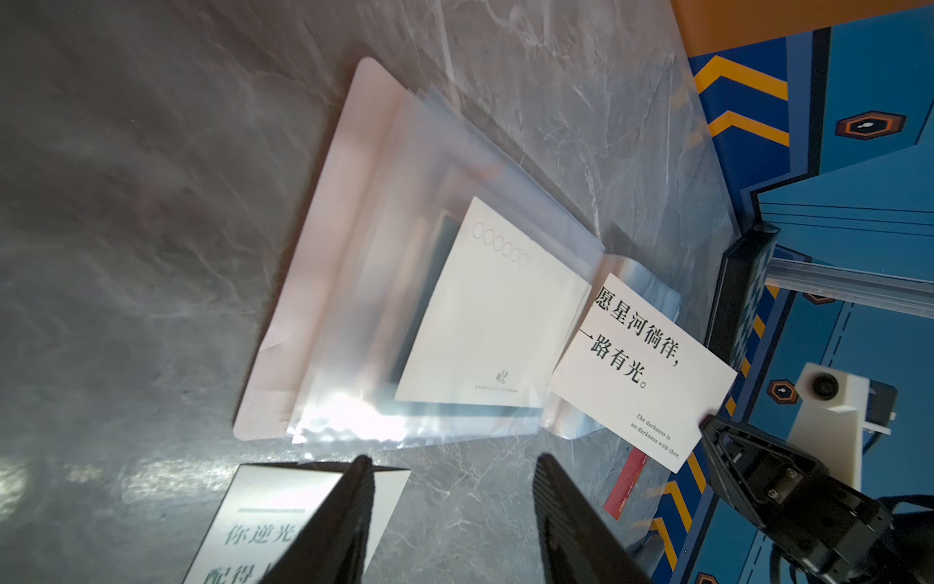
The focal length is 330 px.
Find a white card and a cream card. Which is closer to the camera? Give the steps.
White card: at (637, 374), depth ≈ 25.5 cm
Cream card: at (274, 497), depth ≈ 14.1 cm
Compare the depths: 14.1 < 25.5
Closer to the camera: cream card
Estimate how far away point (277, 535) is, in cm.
14.6
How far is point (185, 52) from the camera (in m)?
0.094
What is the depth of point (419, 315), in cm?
16.4
